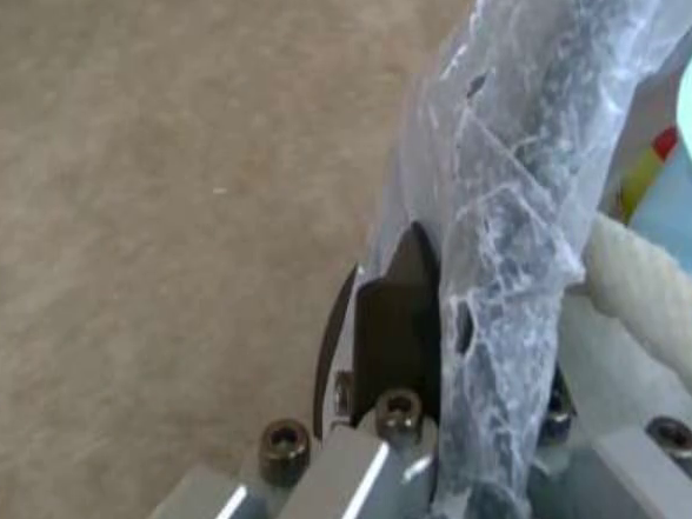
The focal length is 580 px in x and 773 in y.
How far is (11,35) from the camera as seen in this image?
1.553 feet

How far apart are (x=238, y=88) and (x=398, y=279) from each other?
386 millimetres

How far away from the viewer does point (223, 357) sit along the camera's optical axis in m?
0.408

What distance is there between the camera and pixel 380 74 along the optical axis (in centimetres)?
48.6

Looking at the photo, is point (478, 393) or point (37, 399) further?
point (37, 399)

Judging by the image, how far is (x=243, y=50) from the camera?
0.489m

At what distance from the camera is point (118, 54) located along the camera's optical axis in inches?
18.83

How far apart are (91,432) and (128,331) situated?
56 mm

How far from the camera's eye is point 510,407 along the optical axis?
3.68 inches

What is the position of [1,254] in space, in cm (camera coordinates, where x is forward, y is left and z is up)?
(41.9, 24.2, 0.2)

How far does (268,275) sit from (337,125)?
0.111 m

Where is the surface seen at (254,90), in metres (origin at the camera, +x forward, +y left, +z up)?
(0.478, 0.073, 0.104)

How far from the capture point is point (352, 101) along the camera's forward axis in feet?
1.565

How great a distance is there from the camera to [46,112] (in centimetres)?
45.7

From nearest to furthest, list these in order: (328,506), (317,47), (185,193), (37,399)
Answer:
1. (328,506)
2. (37,399)
3. (185,193)
4. (317,47)

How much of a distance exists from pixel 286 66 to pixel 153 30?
11.2cm

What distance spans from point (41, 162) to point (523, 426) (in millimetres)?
439

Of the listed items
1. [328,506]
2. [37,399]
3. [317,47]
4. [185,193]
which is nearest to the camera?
[328,506]

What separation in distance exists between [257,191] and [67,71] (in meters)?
0.169

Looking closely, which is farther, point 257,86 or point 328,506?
point 257,86

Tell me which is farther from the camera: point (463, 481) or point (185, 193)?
point (185, 193)

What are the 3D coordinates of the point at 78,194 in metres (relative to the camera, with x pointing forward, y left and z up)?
(0.438, 0.197, 0.036)

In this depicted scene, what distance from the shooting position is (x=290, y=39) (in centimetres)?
49.5
